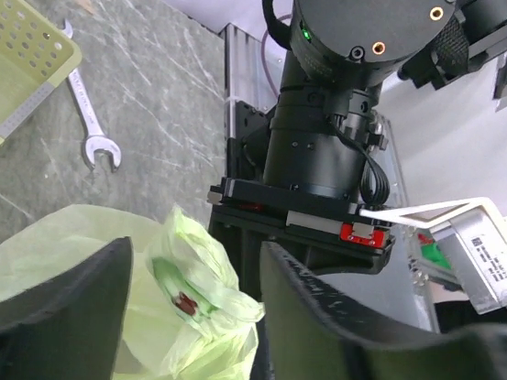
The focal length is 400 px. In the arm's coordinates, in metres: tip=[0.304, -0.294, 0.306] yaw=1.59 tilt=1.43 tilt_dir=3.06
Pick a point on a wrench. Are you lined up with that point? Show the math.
Wrench: pixel (97, 144)
Spot straight below the gripper: (23, 347)
Error right in the image ≈ 0.029 m
Error up in the image ≈ 0.236 m
Image right, in the arm's axes = (cos(yaw), sin(yaw)) = (cos(1.59), sin(1.59)) = (-0.019, 1.000)
Image up, in the arm's axes = (-sin(yaw), cos(yaw)) = (-1.000, -0.019)
Move = error right × image right + error up × image up = 0.029 × (-0.019, 1.000) + 0.236 × (-1.000, -0.019) = (-0.237, 0.025) m
Goal = tip + move = (0.304, -0.294) + (-0.237, 0.025) = (0.067, -0.269) m
Length of the move = √((-0.237)² + 0.025²) = 0.238 m
Lined up (within 0.02 m)? 0.238 ≥ 0.02, so no
